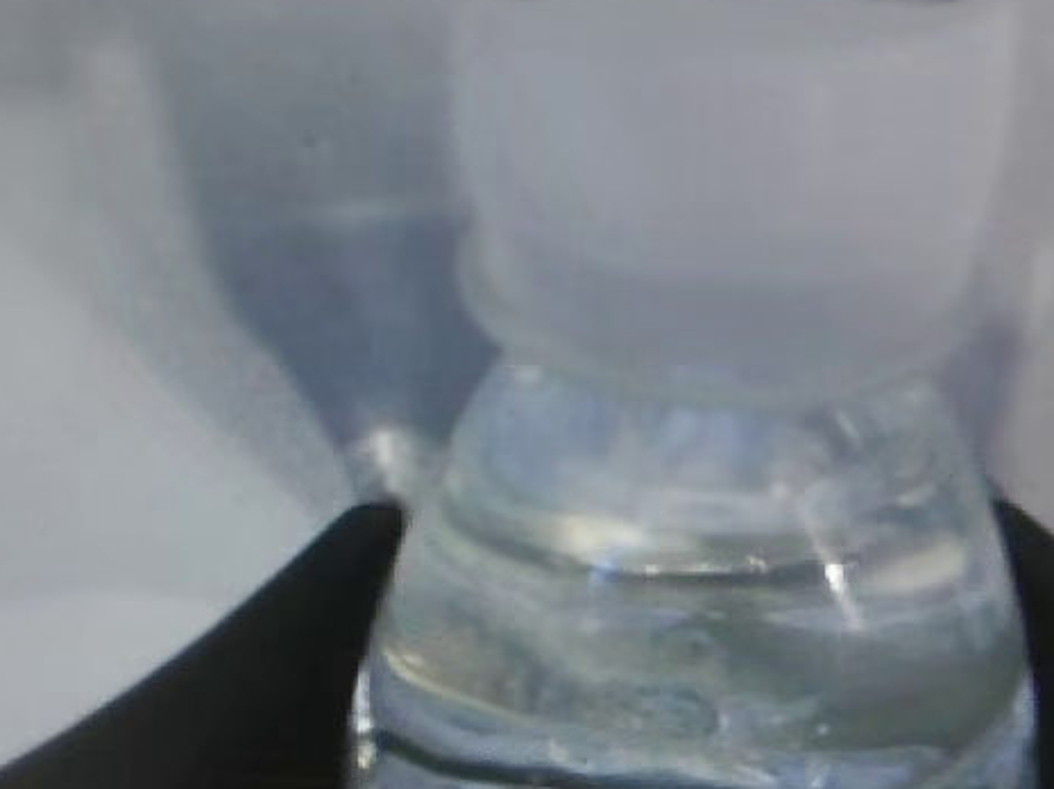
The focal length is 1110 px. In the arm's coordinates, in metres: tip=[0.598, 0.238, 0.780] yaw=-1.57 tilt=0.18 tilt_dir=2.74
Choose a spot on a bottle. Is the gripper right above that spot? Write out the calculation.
Bottle: pixel (692, 300)
Going straight down, the gripper lands at: (684, 552)
Gap right in the image: about 0.000 m
Gap up in the image: about 0.037 m
Image right, in the arm's axes = (cos(yaw), sin(yaw)) = (cos(-1.57), sin(-1.57)) = (0.001, -1.000)
Image up, in the arm's axes = (-sin(yaw), cos(yaw)) = (1.000, 0.001)
Move = gap right * image right + gap up * image up = 0.000 * (0.001, -1.000) + 0.037 * (1.000, 0.001) = (0.037, 0.000) m
New position = tip + move = (0.598, 0.238) + (0.037, 0.000) = (0.635, 0.238) m
Distance to move = sqrt(0.037^2 + 0.000^2) = 0.037 m
Lined up (within 0.02 m)? 0.037 >= 0.02, so no
